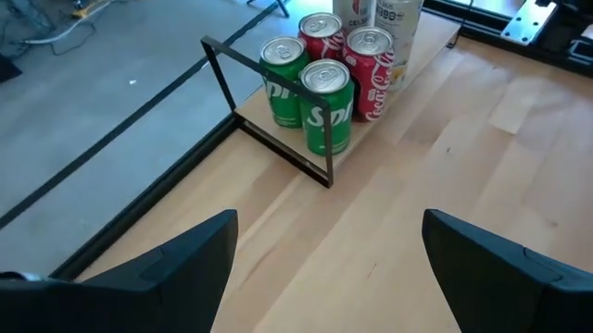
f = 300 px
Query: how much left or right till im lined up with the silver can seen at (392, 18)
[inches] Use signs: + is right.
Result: +4.1
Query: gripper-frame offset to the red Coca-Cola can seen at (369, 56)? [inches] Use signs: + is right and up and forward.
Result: +2.8, +2.4, +11.0
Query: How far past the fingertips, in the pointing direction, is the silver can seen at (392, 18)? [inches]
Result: 12.3
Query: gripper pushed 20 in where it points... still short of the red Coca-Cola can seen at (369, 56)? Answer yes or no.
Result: No.
